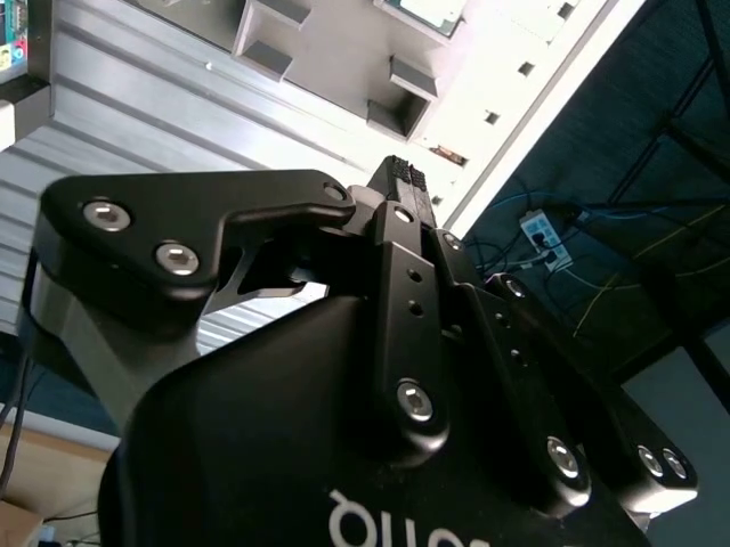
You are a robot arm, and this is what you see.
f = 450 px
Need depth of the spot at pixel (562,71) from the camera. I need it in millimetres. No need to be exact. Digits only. 311
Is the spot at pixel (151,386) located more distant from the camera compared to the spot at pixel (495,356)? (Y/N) N
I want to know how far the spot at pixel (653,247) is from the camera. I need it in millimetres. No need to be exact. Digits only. 1337
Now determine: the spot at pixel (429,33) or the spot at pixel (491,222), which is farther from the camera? spot at pixel (491,222)
